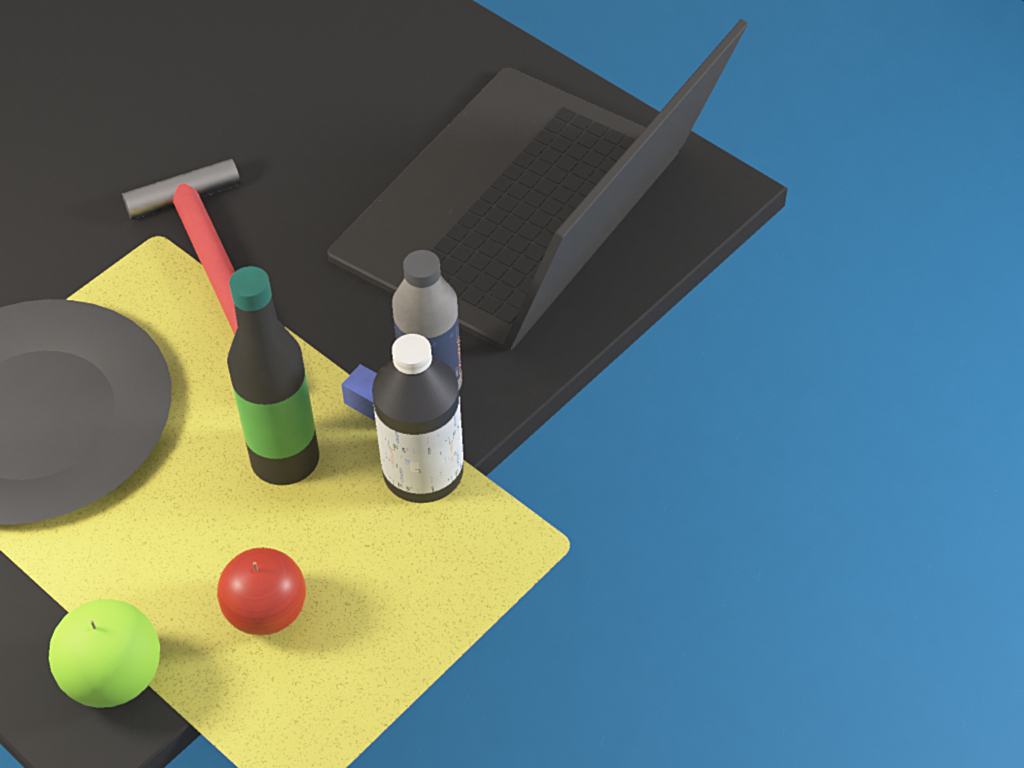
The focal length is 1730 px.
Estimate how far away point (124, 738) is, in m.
1.333
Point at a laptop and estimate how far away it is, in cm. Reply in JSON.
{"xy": [520, 195], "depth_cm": 165.9}
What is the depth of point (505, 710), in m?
2.106
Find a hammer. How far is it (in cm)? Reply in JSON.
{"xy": [194, 219], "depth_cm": 162.9}
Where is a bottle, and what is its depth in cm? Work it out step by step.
Pixel: (418, 423)
Endpoints: (376, 421), (459, 415)
Apparent size = √((459 - 376)² + (421 - 415)²) = 83 px
Actual size ≈ 6.7 cm
Distance from the camera = focal length · actual size / apparent size = 1730 · 6.7 / 83 = 139.7 cm
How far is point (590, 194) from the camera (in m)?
1.414
